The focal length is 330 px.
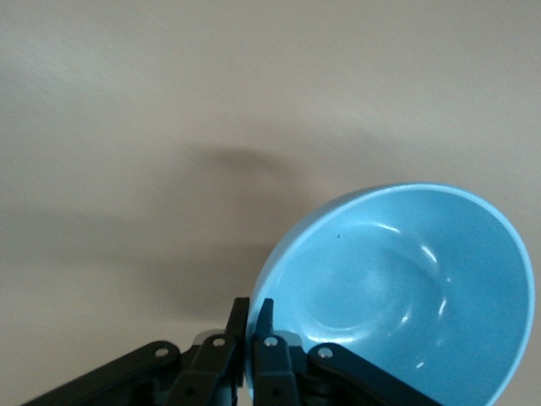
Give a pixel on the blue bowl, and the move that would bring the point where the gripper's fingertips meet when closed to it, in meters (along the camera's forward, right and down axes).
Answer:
(405,296), offset (0.030, 0.089, -0.009)

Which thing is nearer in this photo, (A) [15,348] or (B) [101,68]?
(B) [101,68]

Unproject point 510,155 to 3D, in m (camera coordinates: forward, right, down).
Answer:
(0.268, 0.196, -0.042)

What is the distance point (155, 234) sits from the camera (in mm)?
231

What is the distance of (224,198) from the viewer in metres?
0.23

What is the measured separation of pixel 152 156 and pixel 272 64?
100 mm

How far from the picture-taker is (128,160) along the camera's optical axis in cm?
21.5

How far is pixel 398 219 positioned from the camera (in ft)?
0.59

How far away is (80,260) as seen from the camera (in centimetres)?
22.6

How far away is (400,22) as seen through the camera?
22.4 cm

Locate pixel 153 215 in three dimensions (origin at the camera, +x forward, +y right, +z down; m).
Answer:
(0.227, -0.083, 0.006)

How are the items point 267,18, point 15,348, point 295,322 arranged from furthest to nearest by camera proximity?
point 15,348 → point 267,18 → point 295,322

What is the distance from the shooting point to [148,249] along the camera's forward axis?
0.23 m

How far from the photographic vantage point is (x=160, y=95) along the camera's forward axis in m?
0.21

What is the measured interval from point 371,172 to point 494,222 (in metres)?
0.10

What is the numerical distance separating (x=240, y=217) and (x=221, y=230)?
0.02 meters

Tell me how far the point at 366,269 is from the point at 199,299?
13.0 cm

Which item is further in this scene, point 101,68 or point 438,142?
point 438,142
